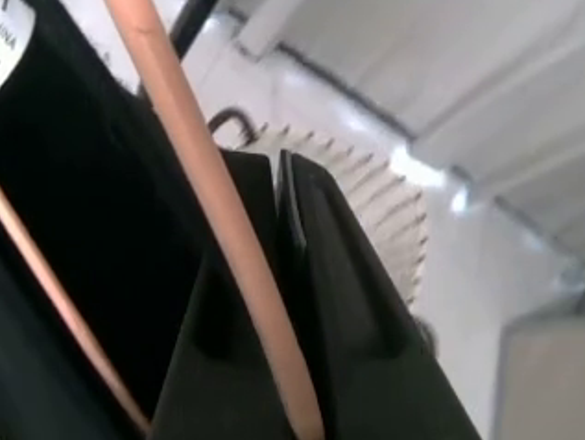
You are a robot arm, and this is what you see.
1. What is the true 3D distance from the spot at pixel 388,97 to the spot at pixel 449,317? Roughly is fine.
About 0.5m.
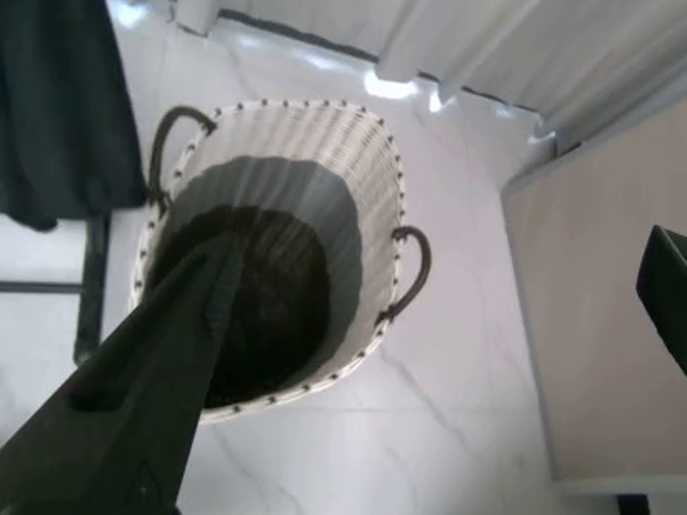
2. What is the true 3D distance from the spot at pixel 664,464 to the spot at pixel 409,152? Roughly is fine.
About 0.9m.
